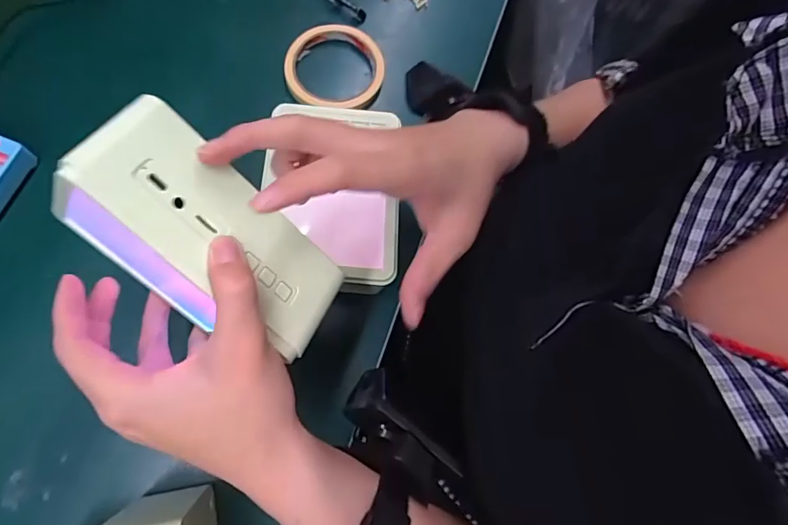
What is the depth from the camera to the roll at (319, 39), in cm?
43.0
